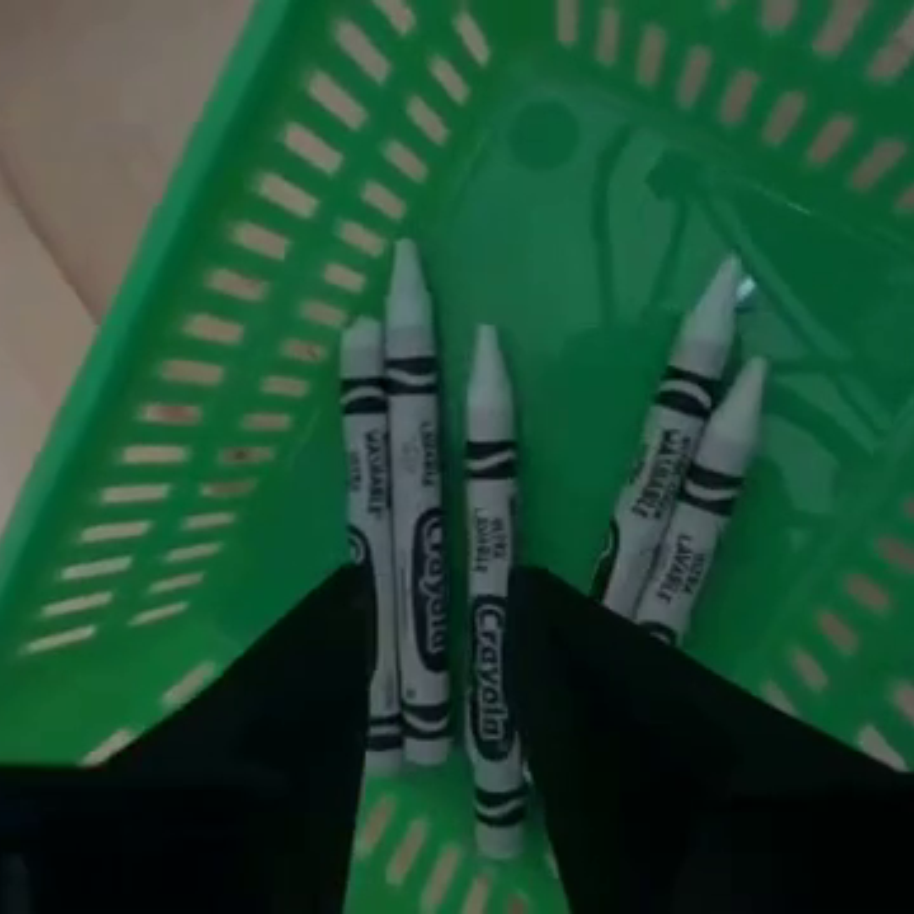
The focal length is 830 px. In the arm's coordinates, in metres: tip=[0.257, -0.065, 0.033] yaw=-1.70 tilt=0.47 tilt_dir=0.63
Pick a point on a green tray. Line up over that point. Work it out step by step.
Green tray: pixel (905, 148)
Going straight down, the gripper lands at: (495, 572)
Gap right in the image ≈ 0.061 m
Gap up in the image ≈ 0.065 m
Image right, in the arm's axes = (cos(yaw), sin(yaw)) = (cos(-1.70), sin(-1.70)) = (-0.129, -0.992)
Image up, in the arm's axes = (-sin(yaw), cos(yaw)) = (0.992, -0.129)
Move = gap right × image right + gap up × image up = 0.061 × (-0.129, -0.992) + 0.065 × (0.992, -0.129) = (0.057, -0.069) m
Goal = tip + move = (0.257, -0.065) + (0.057, -0.069) = (0.314, -0.134) m
Length of the move = √(0.057² + (-0.069)²) = 0.089 m
Already lined up (within 0.02 m)? 0.089 ≥ 0.02, so no
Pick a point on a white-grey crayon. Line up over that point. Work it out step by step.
White-grey crayon: pixel (493, 443)
Going straight down, the gripper lands at: (495, 572)
Gap right in the image ≈ -0.001 m
Gap up in the image ≈ 0.022 m
Image right, in the arm's axes = (cos(yaw), sin(yaw)) = (cos(-1.70), sin(-1.70)) = (-0.129, -0.992)
Image up, in the arm's axes = (-sin(yaw), cos(yaw)) = (0.992, -0.129)
Move = gap right × image right + gap up × image up = -0.001 × (-0.129, -0.992) + 0.022 × (0.992, -0.129) = (0.022, -0.002) m
Goal = tip + move = (0.257, -0.065) + (0.022, -0.002) = (0.279, -0.067) m
Length of the move = √(0.022² + (-0.002)²) = 0.022 m
Already lined up (within 0.02 m)? 0.022 ≥ 0.02, so no
